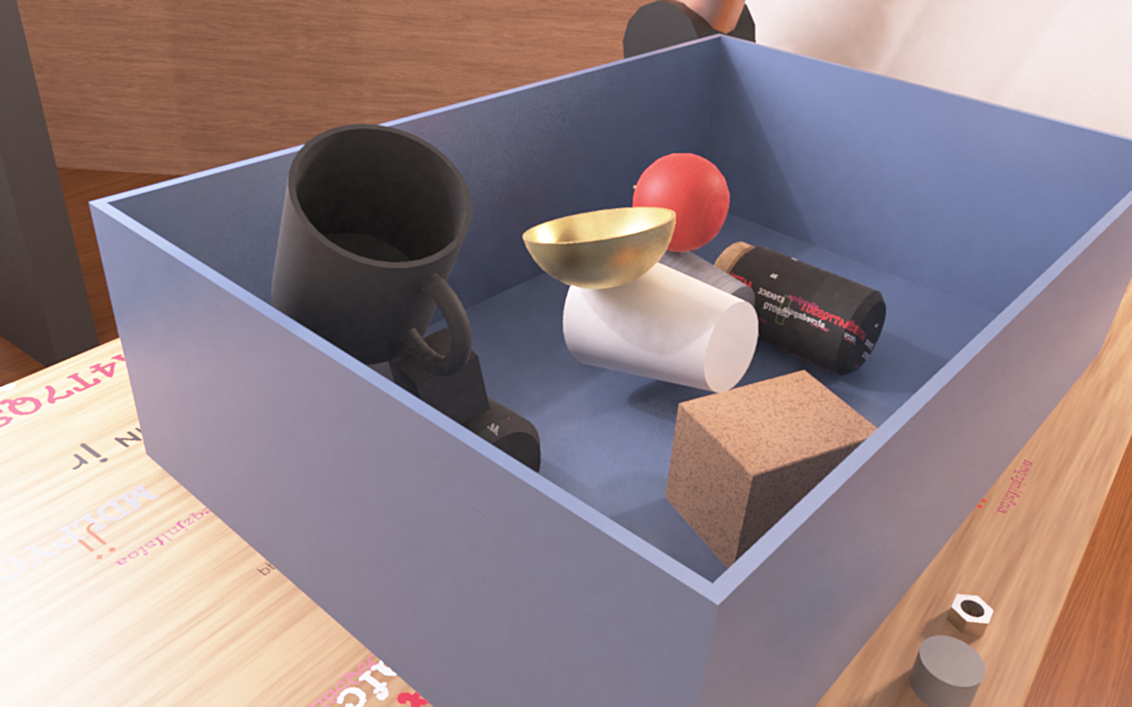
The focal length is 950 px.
What's the camera's distance to the bowl at (601, 254)? In millimetres, please. Format: JSON Answer: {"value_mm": 542}
How far does the camera sit from the cylinder at (946, 672)? In millimetres, please. Format: JSON Answer: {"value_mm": 460}
please estimate depth for the mug at (376, 219)
In millimetres, please. Format: JSON Answer: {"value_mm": 510}
